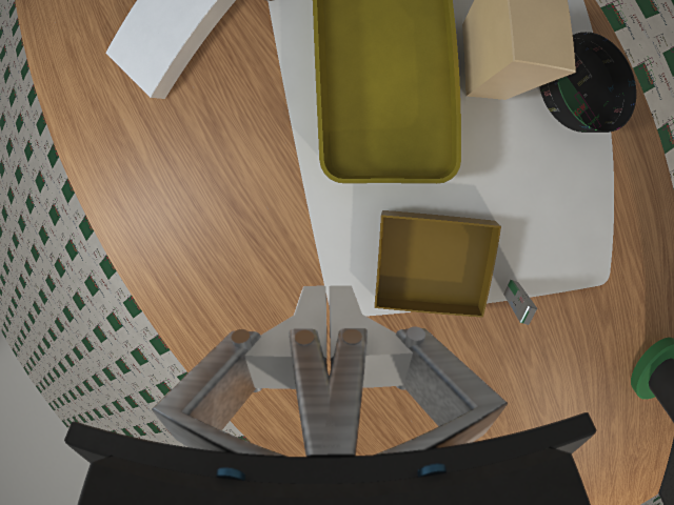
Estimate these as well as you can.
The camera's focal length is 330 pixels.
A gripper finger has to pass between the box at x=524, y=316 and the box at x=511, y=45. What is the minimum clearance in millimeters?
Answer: Roughly 165mm
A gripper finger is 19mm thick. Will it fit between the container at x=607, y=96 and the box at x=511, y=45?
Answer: Yes
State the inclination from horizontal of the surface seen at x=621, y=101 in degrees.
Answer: Roughly 90 degrees
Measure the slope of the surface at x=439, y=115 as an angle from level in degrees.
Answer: Roughly 0 degrees
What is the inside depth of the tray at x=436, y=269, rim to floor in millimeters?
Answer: Roughly 19mm
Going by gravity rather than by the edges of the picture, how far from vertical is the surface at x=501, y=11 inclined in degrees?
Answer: Roughly 0 degrees
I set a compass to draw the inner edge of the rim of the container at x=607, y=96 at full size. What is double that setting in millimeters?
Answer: Roughly 83mm
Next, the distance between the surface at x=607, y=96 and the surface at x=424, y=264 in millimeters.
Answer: Roughly 245mm
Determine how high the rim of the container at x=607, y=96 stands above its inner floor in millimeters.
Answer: Roughly 34mm
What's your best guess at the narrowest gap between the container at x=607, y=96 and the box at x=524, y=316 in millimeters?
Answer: Roughly 153mm
